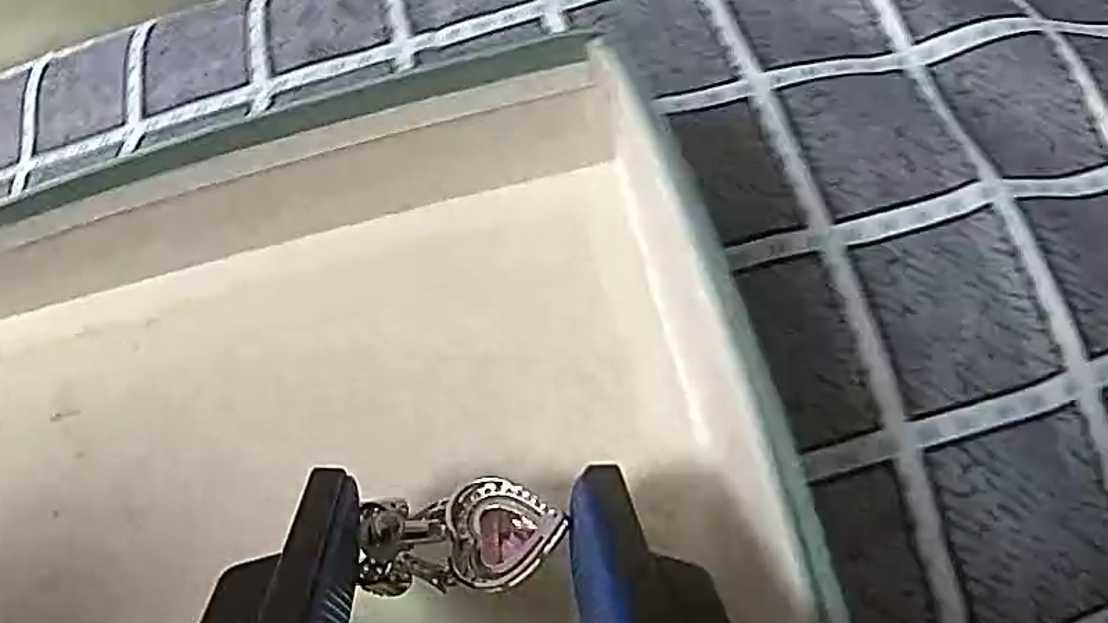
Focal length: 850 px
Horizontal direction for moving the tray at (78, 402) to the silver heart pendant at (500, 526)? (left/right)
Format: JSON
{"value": "right"}
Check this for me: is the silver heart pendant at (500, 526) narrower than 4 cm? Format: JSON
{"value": true}
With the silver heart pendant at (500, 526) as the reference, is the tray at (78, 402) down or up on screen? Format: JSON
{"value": "up"}
